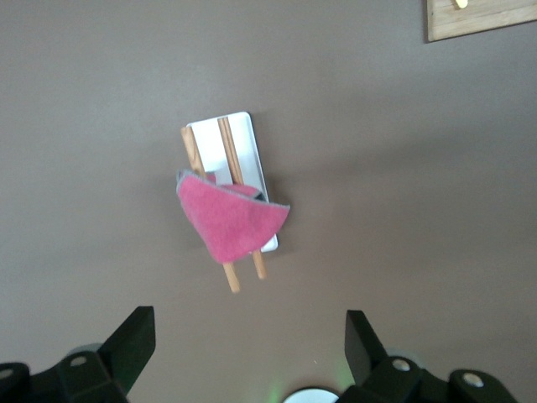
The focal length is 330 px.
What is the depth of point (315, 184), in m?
0.546
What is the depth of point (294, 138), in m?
0.523
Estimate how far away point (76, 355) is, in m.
0.107
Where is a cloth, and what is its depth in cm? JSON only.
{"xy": [231, 220], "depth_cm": 42.5}
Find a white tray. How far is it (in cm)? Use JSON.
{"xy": [250, 143], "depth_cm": 52.5}
